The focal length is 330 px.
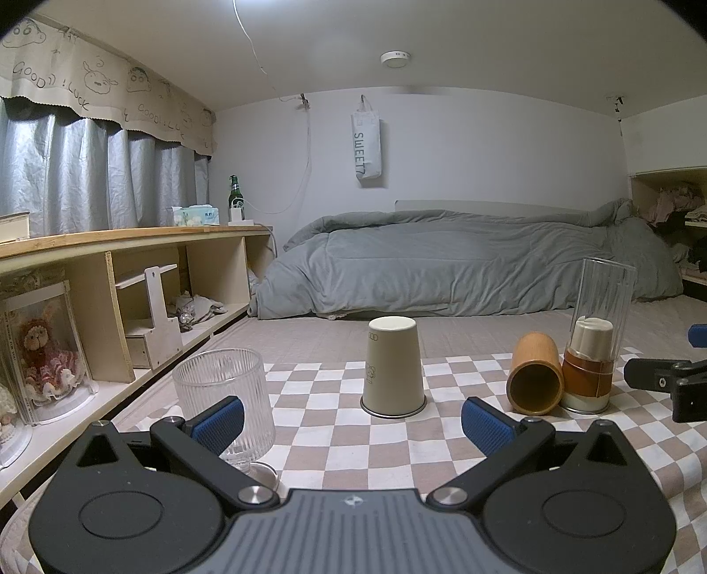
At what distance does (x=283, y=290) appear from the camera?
1065mm

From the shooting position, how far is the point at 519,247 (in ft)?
3.824

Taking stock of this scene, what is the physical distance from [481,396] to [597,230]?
1.426m

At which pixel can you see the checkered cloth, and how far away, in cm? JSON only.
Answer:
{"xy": [442, 450], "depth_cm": 30.5}

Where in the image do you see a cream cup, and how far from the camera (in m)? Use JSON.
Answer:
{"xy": [393, 368], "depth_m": 0.371}

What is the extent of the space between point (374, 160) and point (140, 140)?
0.936 metres

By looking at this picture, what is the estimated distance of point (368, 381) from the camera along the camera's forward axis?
0.390 metres

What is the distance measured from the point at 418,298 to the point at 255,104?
3.994ft

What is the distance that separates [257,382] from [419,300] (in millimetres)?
884

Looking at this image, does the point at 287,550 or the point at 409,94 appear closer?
the point at 287,550

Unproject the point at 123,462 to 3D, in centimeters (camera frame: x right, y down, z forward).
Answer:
(-5.9, 3.6, 6.4)

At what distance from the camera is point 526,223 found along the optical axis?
124.7 cm

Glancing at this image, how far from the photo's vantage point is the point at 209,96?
112.8 centimetres

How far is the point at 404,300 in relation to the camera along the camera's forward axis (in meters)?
1.065

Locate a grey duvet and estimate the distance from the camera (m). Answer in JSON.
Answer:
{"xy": [464, 261], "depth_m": 1.095}

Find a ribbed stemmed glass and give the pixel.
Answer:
(256, 408)

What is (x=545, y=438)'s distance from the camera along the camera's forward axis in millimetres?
79

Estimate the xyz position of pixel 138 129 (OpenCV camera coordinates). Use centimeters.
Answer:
(-73.5, -66.3, 80.9)

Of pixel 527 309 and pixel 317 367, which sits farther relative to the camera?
pixel 527 309

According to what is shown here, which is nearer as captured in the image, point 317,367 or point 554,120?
point 317,367

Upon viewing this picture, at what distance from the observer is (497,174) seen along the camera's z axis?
132.3cm
